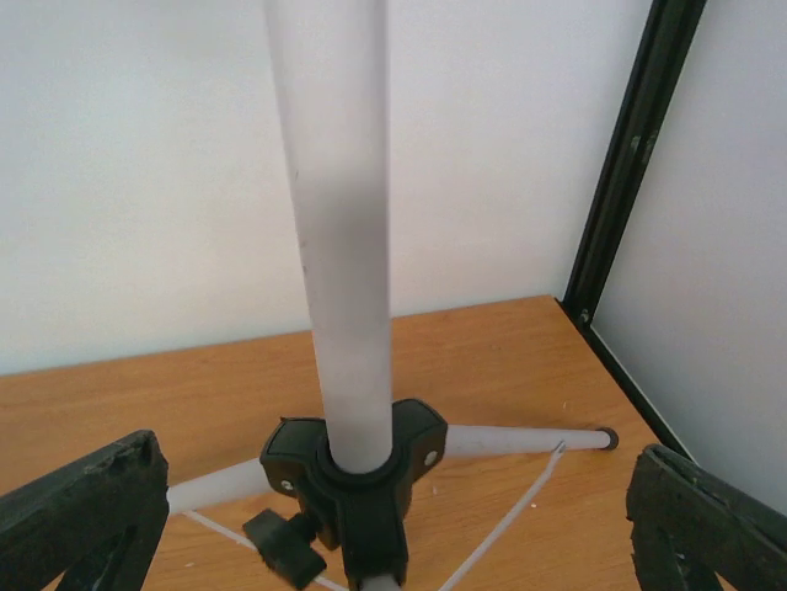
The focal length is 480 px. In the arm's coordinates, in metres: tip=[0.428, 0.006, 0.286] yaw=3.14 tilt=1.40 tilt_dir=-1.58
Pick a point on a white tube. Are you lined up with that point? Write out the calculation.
White tube: at (326, 43)
Going straight down, the gripper lands at: (397, 575)
Error right in the image: about -0.012 m
Error up in the image: about 0.025 m
Image right, in the arm's axes = (cos(yaw), sin(yaw)) = (cos(3.14), sin(3.14)) = (-1.000, 0.002)
Image up, in the arm's axes = (-sin(yaw), cos(yaw)) = (-0.002, -1.000)
Move = error right * image right + error up * image up = -0.012 * (-1.000, 0.002) + 0.025 * (-0.002, -1.000) = (0.012, -0.025) m
Goal = tip + move = (0.428, 0.006) + (0.012, -0.025) = (0.440, -0.019) m
Length of the move = sqrt(0.012^2 + (-0.025)^2) = 0.028 m
Lined up (within 0.02 m)? 0.028 >= 0.02, so no
